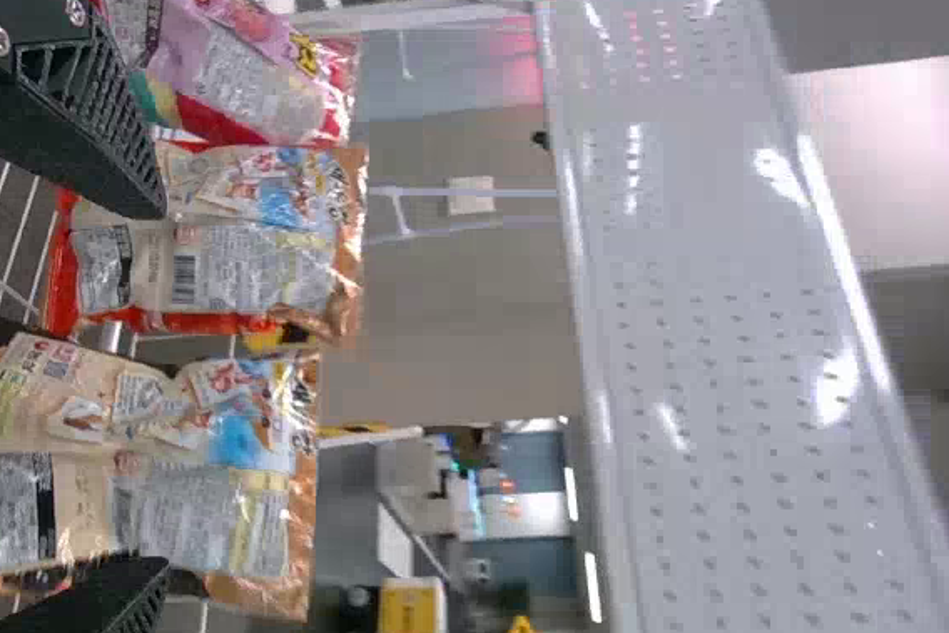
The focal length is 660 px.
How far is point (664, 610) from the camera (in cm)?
37.1
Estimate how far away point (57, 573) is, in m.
0.35
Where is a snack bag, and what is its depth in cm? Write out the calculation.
Position in the image: (253, 254)
Edge pixels: (57, 237), (359, 248)
Size in the image = sqrt((359 - 57)**2 + (248 - 237)**2) = 302 px
True size ~ 19.9 cm
Distance = focal length * true size / size in the image = 660 * 19.9 / 302 = 43.5 cm
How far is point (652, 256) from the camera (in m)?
0.47
